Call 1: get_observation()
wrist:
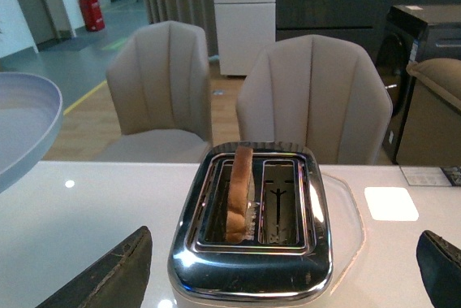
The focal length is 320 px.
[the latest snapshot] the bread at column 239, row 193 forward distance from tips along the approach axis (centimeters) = 19.0
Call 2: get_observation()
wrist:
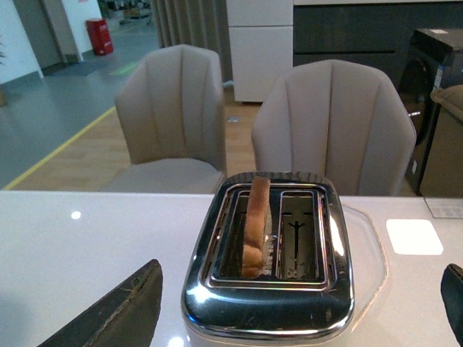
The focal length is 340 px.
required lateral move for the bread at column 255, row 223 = left
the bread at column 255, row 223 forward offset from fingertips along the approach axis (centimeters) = 19.1
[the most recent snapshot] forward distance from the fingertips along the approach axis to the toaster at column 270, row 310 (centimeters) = 11.7
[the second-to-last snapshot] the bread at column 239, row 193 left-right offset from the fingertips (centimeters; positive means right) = -2.6
